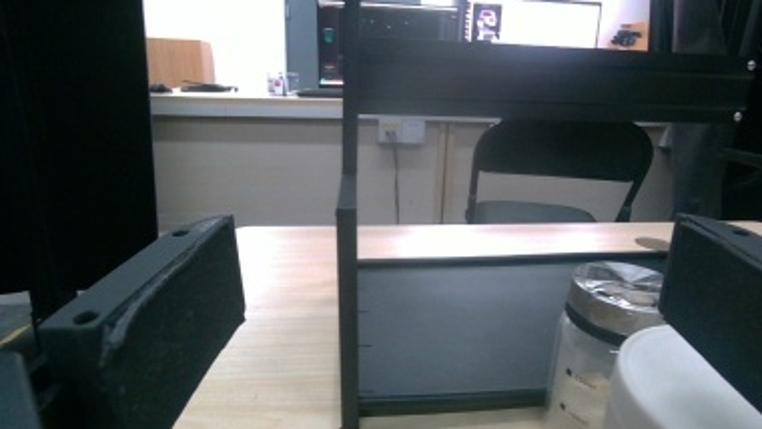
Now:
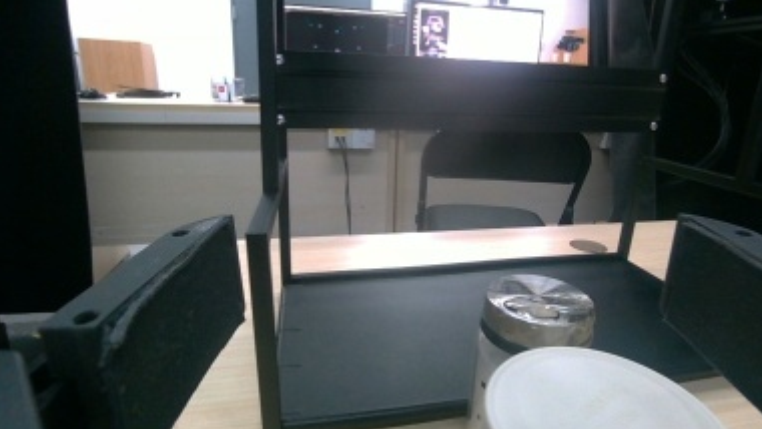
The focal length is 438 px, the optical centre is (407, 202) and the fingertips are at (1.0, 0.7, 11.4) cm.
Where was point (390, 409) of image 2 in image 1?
[463, 394]
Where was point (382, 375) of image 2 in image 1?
[452, 360]
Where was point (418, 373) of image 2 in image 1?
[488, 360]
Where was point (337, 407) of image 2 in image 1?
[411, 388]
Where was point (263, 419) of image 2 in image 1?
[342, 395]
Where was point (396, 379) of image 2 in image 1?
[466, 365]
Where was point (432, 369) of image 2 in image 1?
[501, 357]
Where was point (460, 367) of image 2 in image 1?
[530, 357]
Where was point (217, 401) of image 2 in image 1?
[293, 376]
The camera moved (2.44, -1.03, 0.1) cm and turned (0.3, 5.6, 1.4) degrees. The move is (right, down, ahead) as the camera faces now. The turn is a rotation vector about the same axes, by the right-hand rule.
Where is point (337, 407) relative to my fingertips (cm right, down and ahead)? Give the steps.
Match in image 1: (411, 388)
Lens distortion: small
Corrected for the turn = (411, 388) rotated by (-0.3, -5.6, -1.4) degrees = (373, 392)
Shift in x = 373 - 337 = 36 px
Pixels from centre = 373 - 407 = -34 px
Depth = (focal length · move right - pixels from centre · move ahead) / shift = (438 · 2.44 - (-34) · 0.1) / 36 = (1068.72 - (-3.4)) / 36 = 1072.12 / 36 = 29.8 cm
Right of the camera ≈ -4.7 cm
Down from the camera ≈ 14.1 cm
From the fingertips = (right, down, depth) - fingertips = (-4.7, 14.1, 29.8) - (1.0, 0.7, 11.4) = (-5.7, 13.4, 18.4) cm
Would the fingertips close on that exact spot? no
